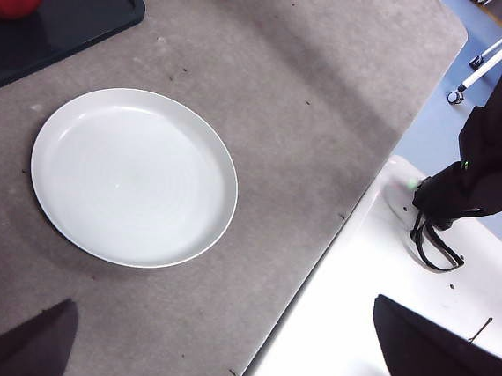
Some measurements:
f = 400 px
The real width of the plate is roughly 188 mm.
